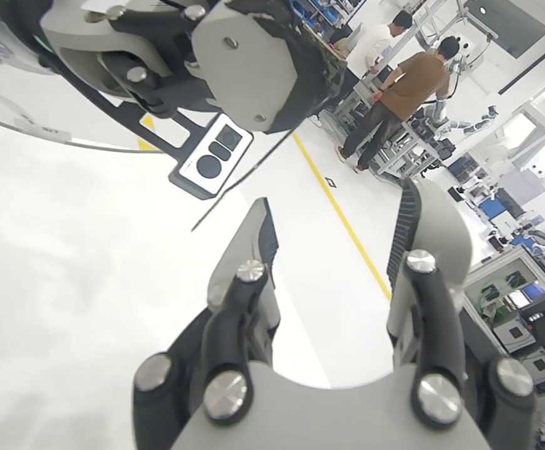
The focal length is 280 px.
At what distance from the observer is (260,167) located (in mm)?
2091

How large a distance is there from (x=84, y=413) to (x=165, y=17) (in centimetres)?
35.9

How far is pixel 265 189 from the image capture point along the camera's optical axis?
1.959 metres

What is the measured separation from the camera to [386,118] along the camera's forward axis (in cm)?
308.5

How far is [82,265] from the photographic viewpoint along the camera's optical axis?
0.405m

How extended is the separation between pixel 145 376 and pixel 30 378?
1.074ft

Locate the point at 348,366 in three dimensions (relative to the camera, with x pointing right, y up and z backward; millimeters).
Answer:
(412, -731, -1476)

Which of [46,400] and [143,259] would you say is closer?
[46,400]

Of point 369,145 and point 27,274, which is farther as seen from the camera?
point 369,145

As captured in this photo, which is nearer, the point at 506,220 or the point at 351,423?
the point at 351,423

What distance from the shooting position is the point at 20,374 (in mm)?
324

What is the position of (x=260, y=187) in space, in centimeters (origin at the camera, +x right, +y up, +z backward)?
(-5.4, 26.4, -195.2)

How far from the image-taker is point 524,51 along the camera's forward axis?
4.226 meters

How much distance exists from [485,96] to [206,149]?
6648 millimetres

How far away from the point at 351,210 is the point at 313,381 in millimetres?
2288

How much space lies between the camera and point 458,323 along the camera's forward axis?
62 mm

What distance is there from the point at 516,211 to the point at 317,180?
5158 millimetres

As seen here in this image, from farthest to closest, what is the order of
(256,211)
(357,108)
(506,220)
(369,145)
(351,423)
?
(506,220)
(357,108)
(369,145)
(256,211)
(351,423)

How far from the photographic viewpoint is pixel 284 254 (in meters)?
1.696

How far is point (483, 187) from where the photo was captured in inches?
210.55

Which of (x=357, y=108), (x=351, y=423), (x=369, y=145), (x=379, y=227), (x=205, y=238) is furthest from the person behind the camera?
(x=357, y=108)

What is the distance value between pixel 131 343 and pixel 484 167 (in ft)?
22.793

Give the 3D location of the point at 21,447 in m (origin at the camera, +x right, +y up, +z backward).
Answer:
(-0.196, -0.179, -0.298)
